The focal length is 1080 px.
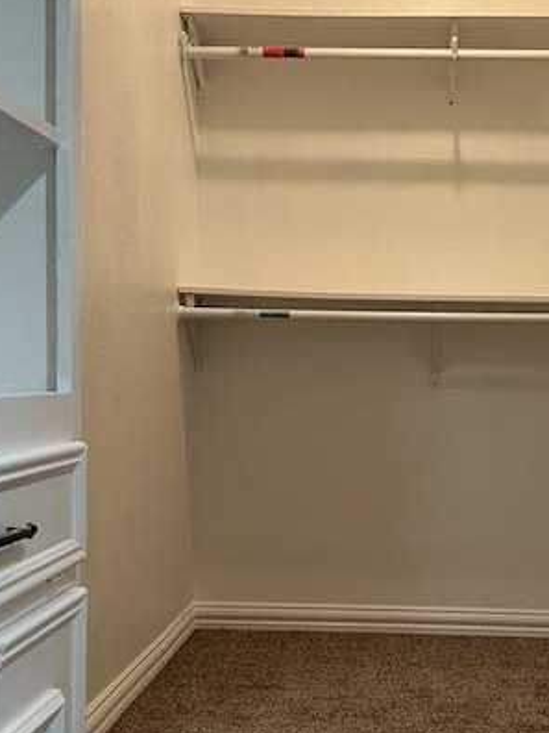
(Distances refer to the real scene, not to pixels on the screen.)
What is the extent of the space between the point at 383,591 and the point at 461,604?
0.87 ft

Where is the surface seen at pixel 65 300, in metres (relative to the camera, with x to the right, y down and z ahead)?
(-0.27, -0.08, 1.45)

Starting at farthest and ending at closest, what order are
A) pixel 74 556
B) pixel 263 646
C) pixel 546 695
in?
pixel 263 646 > pixel 546 695 > pixel 74 556

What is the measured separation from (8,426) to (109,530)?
139 centimetres

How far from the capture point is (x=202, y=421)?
11.9ft

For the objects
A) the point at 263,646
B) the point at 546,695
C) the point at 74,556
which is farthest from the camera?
the point at 263,646

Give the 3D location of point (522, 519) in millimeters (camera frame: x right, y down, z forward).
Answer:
(822, 504, 3506)

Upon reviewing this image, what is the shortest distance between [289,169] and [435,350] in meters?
0.75

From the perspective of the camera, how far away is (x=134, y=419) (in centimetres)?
283

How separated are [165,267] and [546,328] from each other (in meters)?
1.22

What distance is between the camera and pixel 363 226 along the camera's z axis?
11.7ft

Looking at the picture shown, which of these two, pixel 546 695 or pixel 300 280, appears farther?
pixel 300 280

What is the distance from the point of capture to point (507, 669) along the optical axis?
120 inches

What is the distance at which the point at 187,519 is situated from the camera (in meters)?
3.52

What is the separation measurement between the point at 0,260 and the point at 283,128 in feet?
7.49

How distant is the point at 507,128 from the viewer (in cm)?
352

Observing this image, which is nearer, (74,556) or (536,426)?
(74,556)

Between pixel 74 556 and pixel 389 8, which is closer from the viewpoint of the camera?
pixel 74 556

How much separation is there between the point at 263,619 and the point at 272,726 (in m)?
1.04

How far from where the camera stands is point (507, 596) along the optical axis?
3.51 m

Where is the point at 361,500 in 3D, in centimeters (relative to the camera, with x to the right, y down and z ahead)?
(29, 45, 358)

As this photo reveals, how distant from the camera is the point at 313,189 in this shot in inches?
142

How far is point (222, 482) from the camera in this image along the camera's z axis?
3.63m
